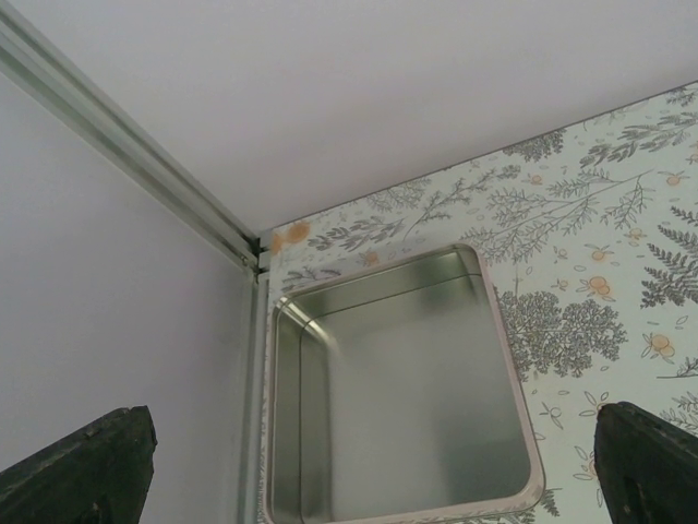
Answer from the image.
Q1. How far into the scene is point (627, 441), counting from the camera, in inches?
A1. 3.2 inches

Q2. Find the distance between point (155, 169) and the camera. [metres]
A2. 0.452 metres

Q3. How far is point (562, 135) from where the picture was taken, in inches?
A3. 17.2 inches

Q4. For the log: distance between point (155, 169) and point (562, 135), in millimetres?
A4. 386 millimetres

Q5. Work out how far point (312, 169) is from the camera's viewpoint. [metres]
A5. 0.487 metres

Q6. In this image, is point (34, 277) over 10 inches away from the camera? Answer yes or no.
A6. yes

